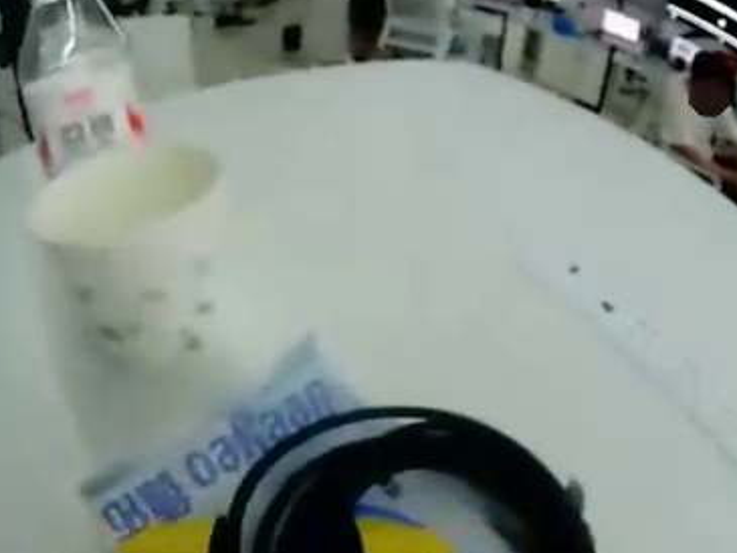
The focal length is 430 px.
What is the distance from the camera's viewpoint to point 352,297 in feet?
0.690

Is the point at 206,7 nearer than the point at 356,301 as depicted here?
No

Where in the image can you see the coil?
[437, 523]

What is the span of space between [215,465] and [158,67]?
188.4 cm

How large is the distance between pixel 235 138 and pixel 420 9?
246.0 centimetres

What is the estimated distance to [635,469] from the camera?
15.2 cm

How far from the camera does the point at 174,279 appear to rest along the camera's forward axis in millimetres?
127

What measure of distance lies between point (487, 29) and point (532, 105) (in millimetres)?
2797

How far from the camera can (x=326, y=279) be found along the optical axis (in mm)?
218

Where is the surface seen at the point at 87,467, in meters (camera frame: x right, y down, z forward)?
(-0.101, 0.069, 0.121)

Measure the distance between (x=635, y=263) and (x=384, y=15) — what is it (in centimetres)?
268.4

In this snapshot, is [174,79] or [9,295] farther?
[174,79]

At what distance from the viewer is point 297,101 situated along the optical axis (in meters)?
0.457

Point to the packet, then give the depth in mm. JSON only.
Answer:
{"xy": [217, 455], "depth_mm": 118}

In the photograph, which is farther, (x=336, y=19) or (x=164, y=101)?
(x=336, y=19)

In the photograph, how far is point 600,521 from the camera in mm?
132

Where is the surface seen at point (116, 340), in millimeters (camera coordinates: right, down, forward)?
(-90, 21, 134)

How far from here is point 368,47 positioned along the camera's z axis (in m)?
2.877

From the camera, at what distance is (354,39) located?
2.974 meters
